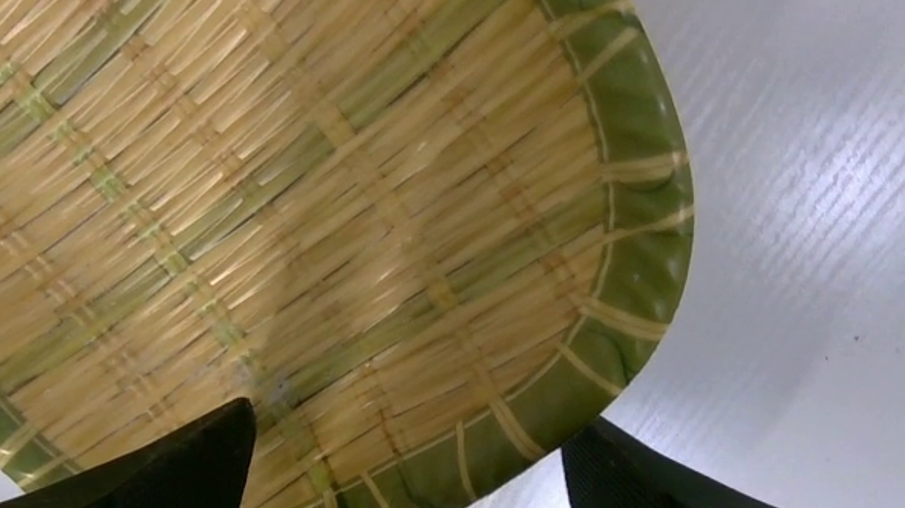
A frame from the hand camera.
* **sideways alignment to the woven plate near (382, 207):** 0.5 cm left
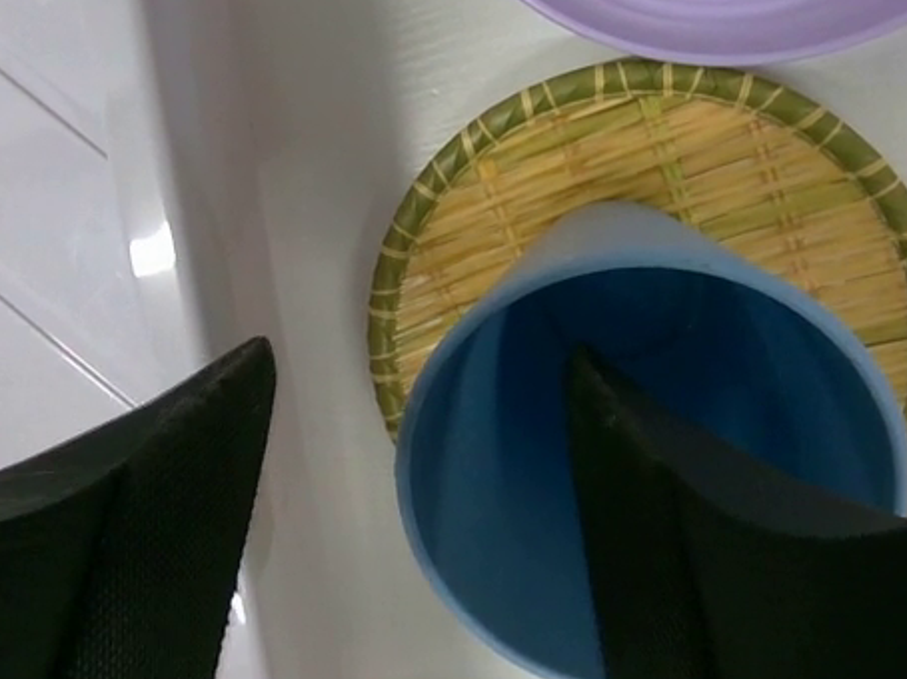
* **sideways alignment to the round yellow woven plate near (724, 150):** 8.9 cm right
